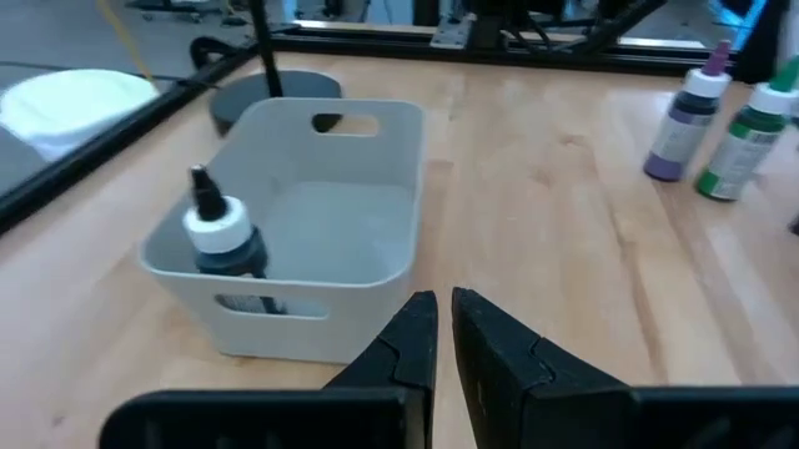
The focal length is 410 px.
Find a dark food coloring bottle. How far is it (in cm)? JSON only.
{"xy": [694, 105], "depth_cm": 33.2}
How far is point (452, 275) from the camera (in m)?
0.293
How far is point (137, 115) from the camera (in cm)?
45.2
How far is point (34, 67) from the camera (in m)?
2.860
